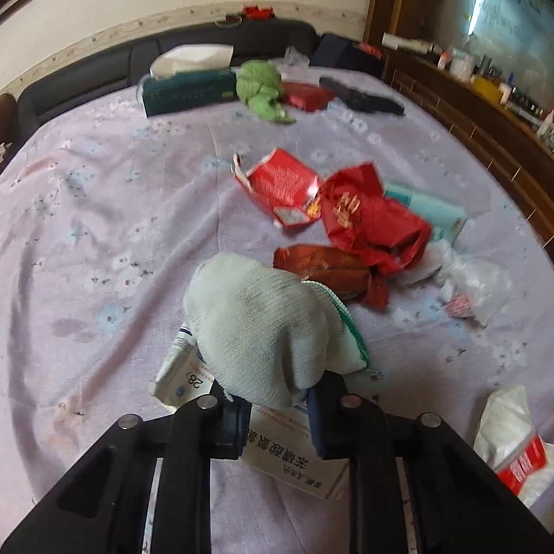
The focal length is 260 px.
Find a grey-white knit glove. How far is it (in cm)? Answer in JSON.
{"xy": [264, 324], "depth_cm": 8.0}
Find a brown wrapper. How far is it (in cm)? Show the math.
Location: (324, 264)
Edge pixels: (285, 246), (387, 296)
Size in pixels = √((387 - 285)² + (296 - 246)²) = 114 px
Actual size ≈ 7.1 cm
Depth = focal length × actual size / size in pixels = 260 × 7.1 / 114 = 16.2 cm
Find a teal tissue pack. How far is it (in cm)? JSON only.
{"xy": [430, 213], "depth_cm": 15.7}
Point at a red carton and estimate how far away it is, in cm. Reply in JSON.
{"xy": [281, 188], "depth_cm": 21.7}
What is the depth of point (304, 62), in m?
0.921
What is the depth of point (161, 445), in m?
0.064
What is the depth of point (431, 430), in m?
0.060
